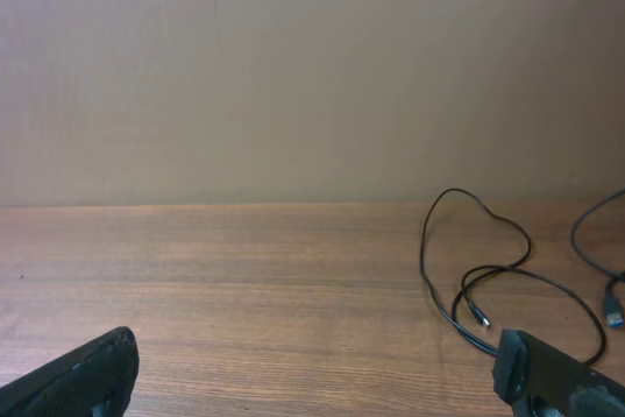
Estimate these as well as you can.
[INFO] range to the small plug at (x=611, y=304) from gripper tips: 15.5 inches
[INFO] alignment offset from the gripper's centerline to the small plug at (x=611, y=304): 11.1 inches right, then 6.5 inches down
